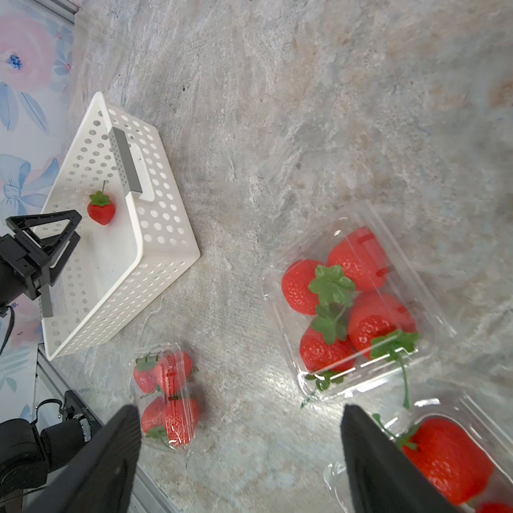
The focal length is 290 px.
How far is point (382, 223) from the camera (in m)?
0.208
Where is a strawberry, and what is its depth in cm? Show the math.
Pixel: (359, 253)
Opposite edges: (343, 240), (382, 285)
Size in pixels = √((382 - 343)² + (285 - 240)²) = 60 px
Real size ≈ 3.6 cm
Distance from the camera = focal length · real size / size in pixels = 290 · 3.6 / 60 = 17.4 cm
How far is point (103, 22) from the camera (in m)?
0.519
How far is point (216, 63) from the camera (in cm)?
32.6
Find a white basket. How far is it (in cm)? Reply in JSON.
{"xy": [140, 244], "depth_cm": 26.2}
